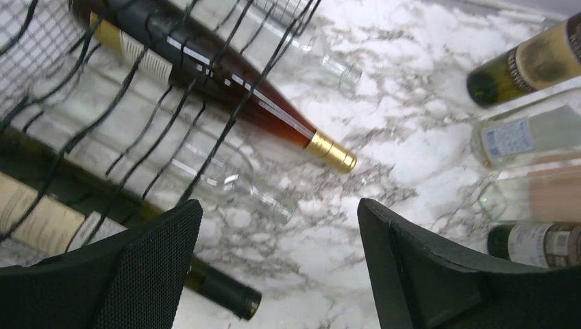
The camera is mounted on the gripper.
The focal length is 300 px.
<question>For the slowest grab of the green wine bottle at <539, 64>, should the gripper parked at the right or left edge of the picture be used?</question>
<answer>left</answer>
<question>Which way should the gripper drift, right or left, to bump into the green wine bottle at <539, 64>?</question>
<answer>right</answer>
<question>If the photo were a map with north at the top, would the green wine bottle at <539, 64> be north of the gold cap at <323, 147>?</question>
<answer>yes</answer>
